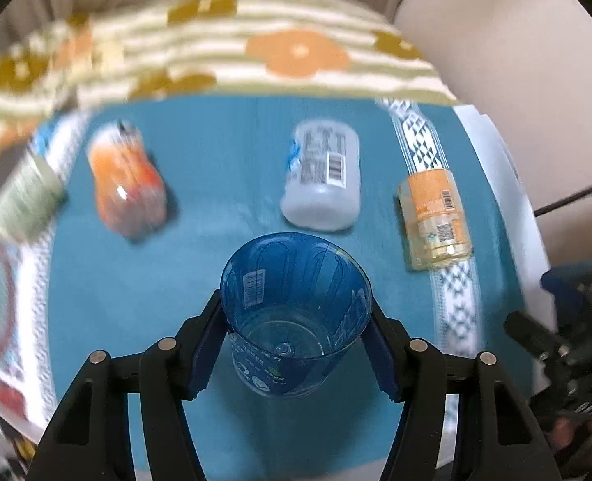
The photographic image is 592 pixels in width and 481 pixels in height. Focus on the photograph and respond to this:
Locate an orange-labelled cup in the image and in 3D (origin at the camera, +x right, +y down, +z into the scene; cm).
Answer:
(436, 219), at (13.6, -1.9, 21.9)

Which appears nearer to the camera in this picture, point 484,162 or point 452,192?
point 452,192

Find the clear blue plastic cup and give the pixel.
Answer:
[294, 308]

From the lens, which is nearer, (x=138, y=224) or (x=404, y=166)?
(x=138, y=224)

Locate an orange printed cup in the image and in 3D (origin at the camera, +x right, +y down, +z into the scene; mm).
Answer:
(127, 189), at (-139, -42, 174)

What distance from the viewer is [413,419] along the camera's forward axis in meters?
0.05

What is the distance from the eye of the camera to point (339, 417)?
20.1 centimetres

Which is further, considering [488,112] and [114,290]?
[488,112]

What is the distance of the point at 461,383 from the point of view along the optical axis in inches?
2.51

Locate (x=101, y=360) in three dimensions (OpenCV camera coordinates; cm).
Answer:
(-6.7, 4.2, 6.1)

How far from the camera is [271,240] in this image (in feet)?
0.43

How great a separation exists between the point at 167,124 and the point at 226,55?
55.9 cm

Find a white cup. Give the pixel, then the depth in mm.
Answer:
(323, 180), 194 mm

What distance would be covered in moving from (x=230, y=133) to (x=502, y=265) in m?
0.41

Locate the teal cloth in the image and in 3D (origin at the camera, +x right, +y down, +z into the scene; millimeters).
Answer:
[214,176], at (-89, -69, 259)

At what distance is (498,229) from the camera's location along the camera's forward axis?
0.953 ft

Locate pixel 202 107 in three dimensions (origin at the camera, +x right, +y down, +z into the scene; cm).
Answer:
(-12.4, -17.6, 28.7)

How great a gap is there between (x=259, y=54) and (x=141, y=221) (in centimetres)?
72.0

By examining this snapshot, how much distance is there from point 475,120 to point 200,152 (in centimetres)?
46.7

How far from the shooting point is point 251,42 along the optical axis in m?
0.66

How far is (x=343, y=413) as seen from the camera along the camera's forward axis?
0.666 feet

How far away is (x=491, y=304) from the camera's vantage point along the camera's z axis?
0.857ft
